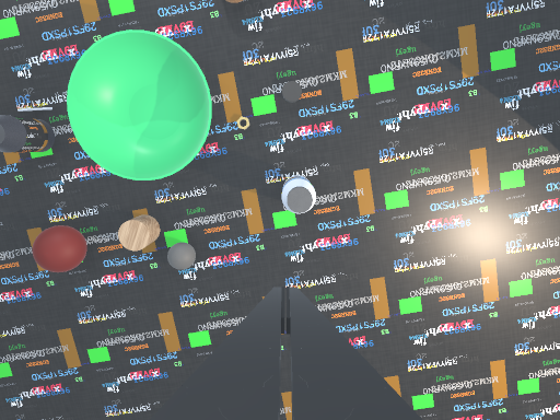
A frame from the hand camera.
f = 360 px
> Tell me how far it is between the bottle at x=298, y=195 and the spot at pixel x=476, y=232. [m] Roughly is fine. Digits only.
0.29
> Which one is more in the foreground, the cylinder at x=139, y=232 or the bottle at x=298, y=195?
bottle
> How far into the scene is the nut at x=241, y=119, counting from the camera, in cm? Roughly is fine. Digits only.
50
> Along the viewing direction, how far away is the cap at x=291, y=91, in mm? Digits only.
489
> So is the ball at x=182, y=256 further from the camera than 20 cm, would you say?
yes
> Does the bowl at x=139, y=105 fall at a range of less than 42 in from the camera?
yes
